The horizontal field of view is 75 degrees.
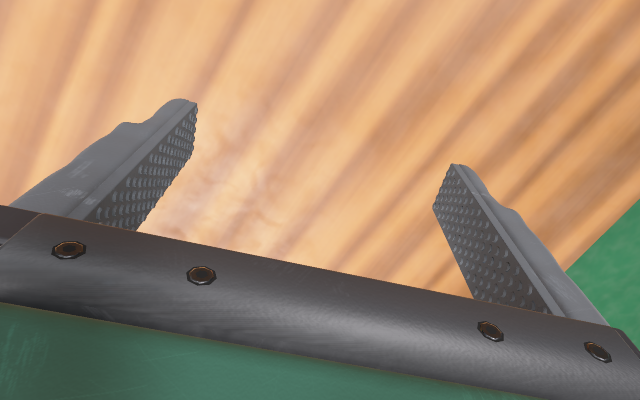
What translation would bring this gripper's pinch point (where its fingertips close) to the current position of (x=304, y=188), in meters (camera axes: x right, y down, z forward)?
(-0.015, 0.008, 0.193)

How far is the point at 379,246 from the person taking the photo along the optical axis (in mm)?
409

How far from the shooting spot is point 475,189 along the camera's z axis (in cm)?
16.3

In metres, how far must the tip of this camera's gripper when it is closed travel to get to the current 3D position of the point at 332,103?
0.173

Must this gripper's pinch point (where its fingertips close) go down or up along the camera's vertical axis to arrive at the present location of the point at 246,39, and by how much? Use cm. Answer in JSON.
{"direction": "up", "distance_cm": 10.5}

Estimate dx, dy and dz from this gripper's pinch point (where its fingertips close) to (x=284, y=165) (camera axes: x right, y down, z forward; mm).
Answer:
(-32, -12, 182)

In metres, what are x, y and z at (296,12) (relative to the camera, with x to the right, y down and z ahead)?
(-0.018, -0.141, 0.315)

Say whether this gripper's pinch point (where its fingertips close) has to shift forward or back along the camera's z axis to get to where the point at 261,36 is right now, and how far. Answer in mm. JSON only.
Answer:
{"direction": "forward", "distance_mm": 136}

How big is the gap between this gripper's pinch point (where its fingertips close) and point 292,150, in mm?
180

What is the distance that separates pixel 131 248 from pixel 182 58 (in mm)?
290

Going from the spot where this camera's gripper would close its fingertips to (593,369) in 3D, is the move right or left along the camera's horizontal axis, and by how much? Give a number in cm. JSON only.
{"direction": "right", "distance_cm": 4.6}

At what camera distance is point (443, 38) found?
0.329 m

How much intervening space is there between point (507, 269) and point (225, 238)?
12.09 inches

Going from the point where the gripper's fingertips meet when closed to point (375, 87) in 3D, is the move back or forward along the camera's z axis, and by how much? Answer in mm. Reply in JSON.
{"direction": "forward", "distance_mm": 158}

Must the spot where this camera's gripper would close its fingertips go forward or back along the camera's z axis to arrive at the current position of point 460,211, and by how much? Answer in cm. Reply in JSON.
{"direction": "back", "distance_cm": 2.1}

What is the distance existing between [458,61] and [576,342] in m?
0.302

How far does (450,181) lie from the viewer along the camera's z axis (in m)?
0.181

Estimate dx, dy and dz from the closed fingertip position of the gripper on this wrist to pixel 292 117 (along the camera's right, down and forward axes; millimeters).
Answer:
(-24, -50, 165)

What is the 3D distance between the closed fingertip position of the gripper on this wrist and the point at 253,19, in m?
0.183

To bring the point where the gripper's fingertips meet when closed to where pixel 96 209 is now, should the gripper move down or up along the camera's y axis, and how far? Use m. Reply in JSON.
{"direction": "down", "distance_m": 0.020}
